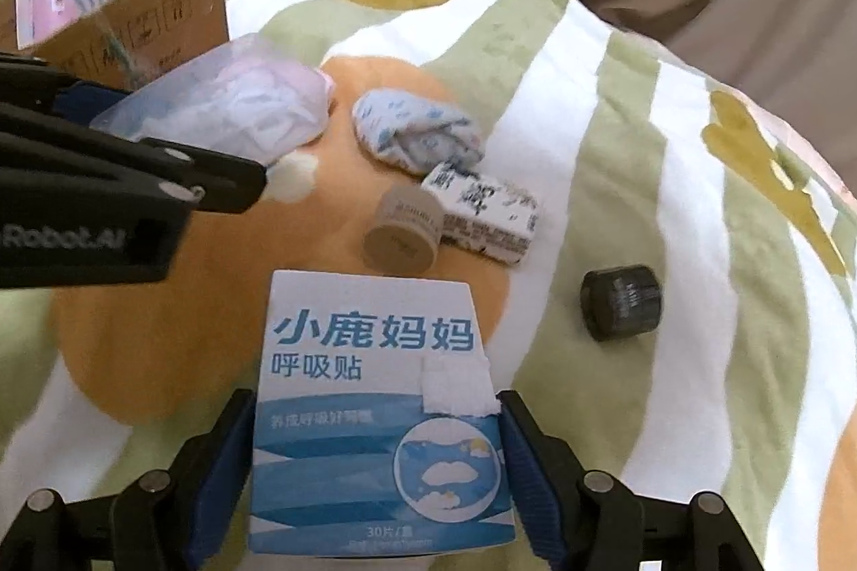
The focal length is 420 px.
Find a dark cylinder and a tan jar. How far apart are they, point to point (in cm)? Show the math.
Dark cylinder: at (621, 310), depth: about 16.4 cm
Tan jar: at (404, 235), depth: about 17.1 cm
Difference in the image plane: about 10.4 cm
Depth difference = 17.1 - 16.4 = 0.7 cm
Straight-line distance = sqrt(difference in the image plane^2 + depth difference^2) = sqrt(10.4^2 + 0.7^2) = 10.4 cm
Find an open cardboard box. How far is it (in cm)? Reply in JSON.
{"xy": [135, 18], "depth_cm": 16.8}
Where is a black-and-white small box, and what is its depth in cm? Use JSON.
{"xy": [482, 215], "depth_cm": 18.7}
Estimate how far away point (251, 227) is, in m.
0.195
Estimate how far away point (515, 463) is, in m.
0.090
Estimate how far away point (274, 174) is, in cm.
21.5
